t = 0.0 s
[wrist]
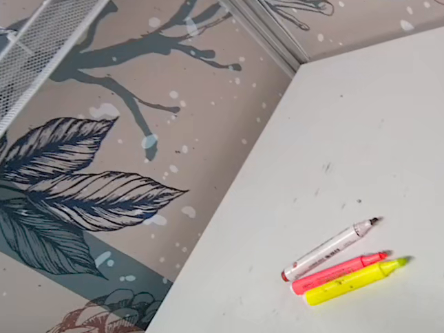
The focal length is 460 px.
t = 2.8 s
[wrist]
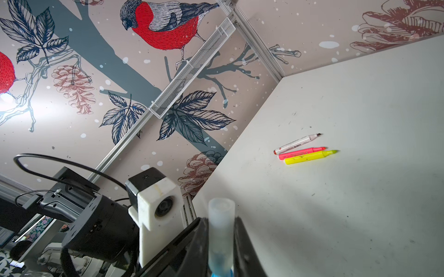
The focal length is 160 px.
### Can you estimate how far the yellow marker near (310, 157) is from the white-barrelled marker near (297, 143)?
The white-barrelled marker near (297, 143) and the yellow marker near (310, 157) are 0.062 meters apart.

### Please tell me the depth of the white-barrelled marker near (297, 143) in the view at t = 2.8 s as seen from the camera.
The camera is separated from the white-barrelled marker near (297, 143) in the view at t = 2.8 s by 0.428 meters.

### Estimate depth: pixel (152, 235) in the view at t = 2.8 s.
Measured from the camera, pixel (152, 235) in the view at t = 2.8 s is 0.149 meters away.

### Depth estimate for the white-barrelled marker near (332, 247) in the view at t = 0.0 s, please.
Along the camera's viewing axis, the white-barrelled marker near (332, 247) in the view at t = 0.0 s is 0.488 meters out.

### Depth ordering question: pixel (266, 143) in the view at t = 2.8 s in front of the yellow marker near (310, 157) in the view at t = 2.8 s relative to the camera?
nope

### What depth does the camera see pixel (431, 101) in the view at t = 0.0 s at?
The depth of pixel (431, 101) in the view at t = 0.0 s is 0.514 meters.

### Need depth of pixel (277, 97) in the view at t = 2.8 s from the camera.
The distance from the camera to pixel (277, 97) in the view at t = 2.8 s is 0.686 meters.

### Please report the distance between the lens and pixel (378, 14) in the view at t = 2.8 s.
The camera's distance to pixel (378, 14) in the view at t = 2.8 s comes out to 0.408 meters.

